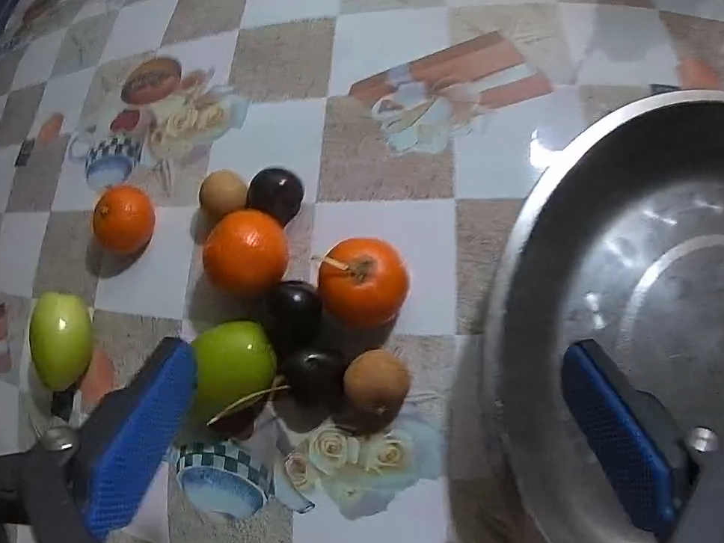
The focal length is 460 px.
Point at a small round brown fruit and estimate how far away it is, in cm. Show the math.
Position in the image: (375, 378)
Edge pixels: (348, 366), (405, 397)
Span in pixels = sqrt((405 - 348)^2 + (397 - 366)^2) = 65 px
Physical span ≈ 2.5 cm
Distance = focal length * physical span / span in pixels = 460 * 2.5 / 65 = 17.7 cm
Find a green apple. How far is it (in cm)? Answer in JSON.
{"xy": [60, 327], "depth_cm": 19.1}
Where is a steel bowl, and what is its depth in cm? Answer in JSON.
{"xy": [695, 235], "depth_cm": 17.8}
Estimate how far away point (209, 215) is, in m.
0.213
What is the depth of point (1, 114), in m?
0.319
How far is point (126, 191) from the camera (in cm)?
21.7
